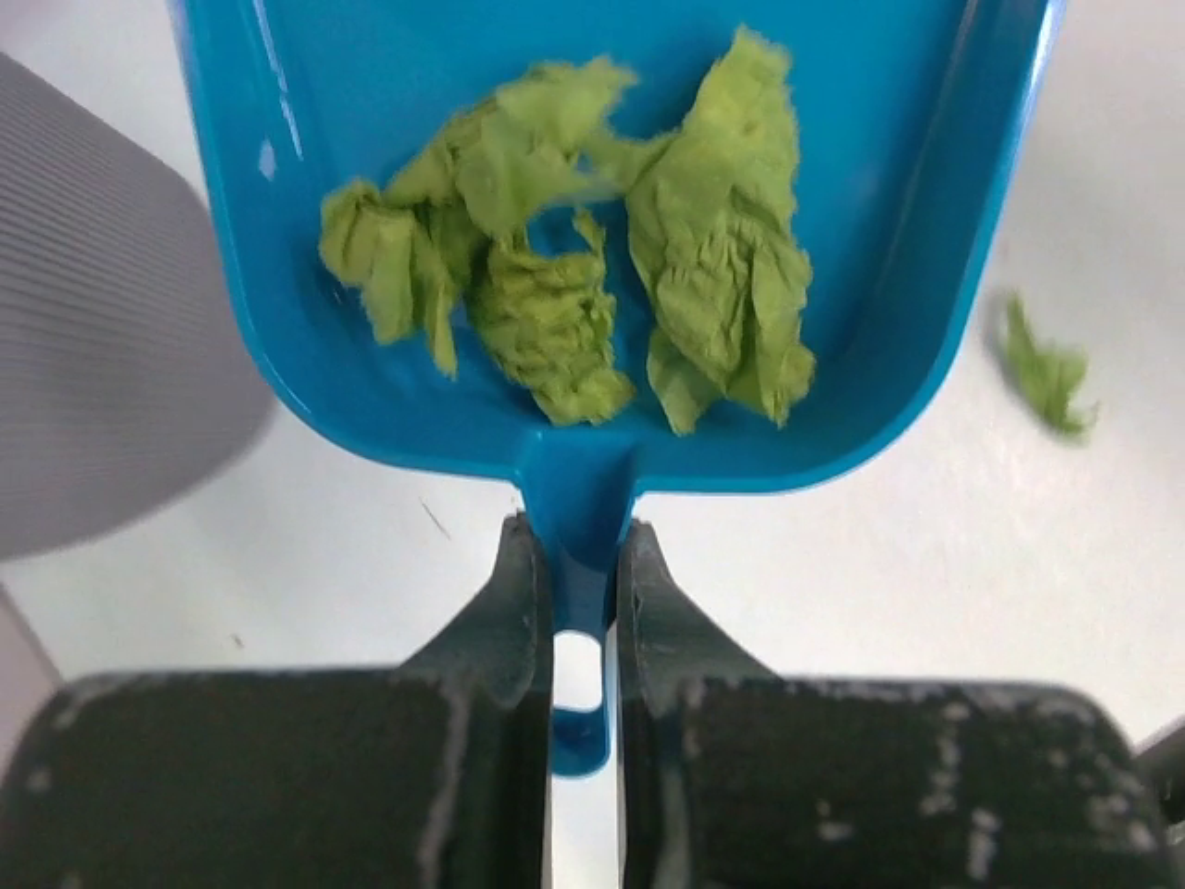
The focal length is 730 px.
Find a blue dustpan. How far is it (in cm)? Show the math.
Position in the image: (315, 93)
Endpoints: (239, 320), (965, 320)
Size in pixels = 965 - 239 = 726 px
Physical size ≈ 11.5 cm
Depth = focal length · physical size / size in pixels = 730 · 11.5 / 726 = 11.6 cm
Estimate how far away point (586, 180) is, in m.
0.115
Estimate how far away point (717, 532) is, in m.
0.390
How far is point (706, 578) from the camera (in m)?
0.390
